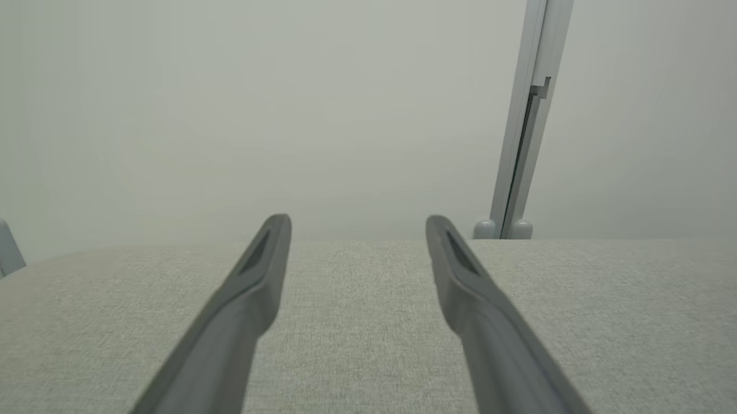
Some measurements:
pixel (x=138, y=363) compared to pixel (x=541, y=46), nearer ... Pixel (x=138, y=363).
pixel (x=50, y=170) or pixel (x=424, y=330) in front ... Pixel (x=424, y=330).
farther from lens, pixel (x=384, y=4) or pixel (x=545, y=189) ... Pixel (x=545, y=189).
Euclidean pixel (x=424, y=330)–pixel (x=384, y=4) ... 18.7 in.
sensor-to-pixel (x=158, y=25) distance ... 21.1 in.
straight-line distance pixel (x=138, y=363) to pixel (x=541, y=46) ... 25.4 in.
